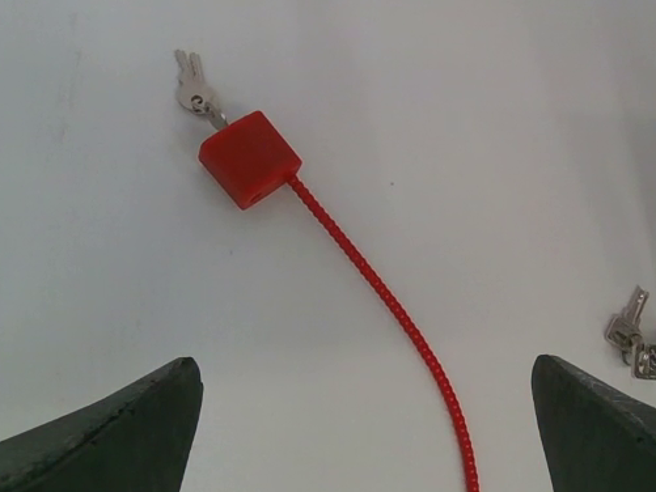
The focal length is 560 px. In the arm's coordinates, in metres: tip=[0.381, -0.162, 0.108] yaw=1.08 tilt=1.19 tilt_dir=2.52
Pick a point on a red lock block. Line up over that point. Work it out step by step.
Red lock block: at (249, 158)
Where the gripper would land: (300, 405)
Error right in the picture ≈ -0.029 m
Error up in the picture ≈ 0.101 m
Picture right, in the arm's axes = (cos(yaw), sin(yaw)) = (cos(1.08), sin(1.08)) = (0.471, 0.882)
Picture up, in the arm's axes = (-sin(yaw), cos(yaw)) = (-0.882, 0.471)
Move = error right × picture right + error up × picture up = -0.029 × (0.471, 0.882) + 0.101 × (-0.882, 0.471) = (-0.103, 0.022) m
Goal = tip + move = (0.381, -0.162) + (-0.103, 0.022) = (0.278, -0.140) m
Distance to move = √((-0.103)² + 0.022²) = 0.105 m
Lined up before moving (within 0.02 m)? 0.105 ≥ 0.02, so no
